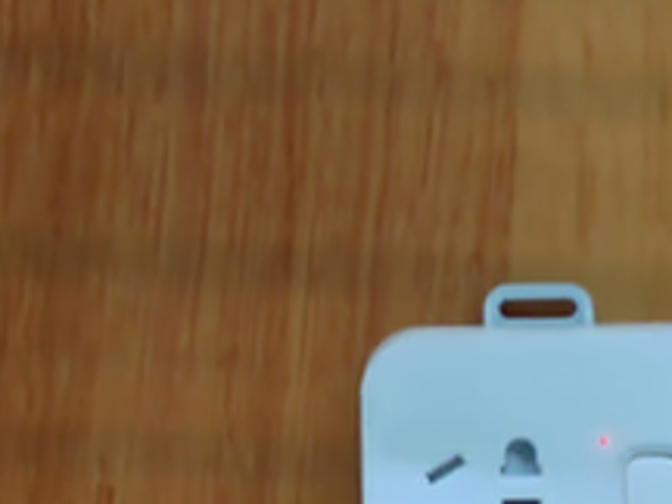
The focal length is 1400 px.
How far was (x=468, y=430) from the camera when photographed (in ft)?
0.858

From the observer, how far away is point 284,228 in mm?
293

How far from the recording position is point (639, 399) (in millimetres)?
260

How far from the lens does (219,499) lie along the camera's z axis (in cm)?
29.3

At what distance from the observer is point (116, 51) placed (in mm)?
296

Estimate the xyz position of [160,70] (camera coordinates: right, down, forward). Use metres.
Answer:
(-0.036, -0.038, 0.295)

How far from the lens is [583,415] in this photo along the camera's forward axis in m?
0.260

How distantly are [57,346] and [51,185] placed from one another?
0.111 feet

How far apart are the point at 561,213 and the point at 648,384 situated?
0.046 meters

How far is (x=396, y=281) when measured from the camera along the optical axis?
0.291 metres

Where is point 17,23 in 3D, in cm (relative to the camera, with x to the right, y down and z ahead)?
(-6.6, -4.7, 29.7)

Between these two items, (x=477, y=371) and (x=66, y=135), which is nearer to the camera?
(x=477, y=371)

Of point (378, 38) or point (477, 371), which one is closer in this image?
point (477, 371)

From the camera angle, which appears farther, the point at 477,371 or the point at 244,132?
the point at 244,132

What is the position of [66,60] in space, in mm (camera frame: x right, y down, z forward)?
(-56, -39, 297)

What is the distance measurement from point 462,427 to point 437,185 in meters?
0.056

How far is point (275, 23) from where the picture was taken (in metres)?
0.294

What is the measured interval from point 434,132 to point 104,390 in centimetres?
8.7

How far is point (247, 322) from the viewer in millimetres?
293

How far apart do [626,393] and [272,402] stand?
7.5 centimetres
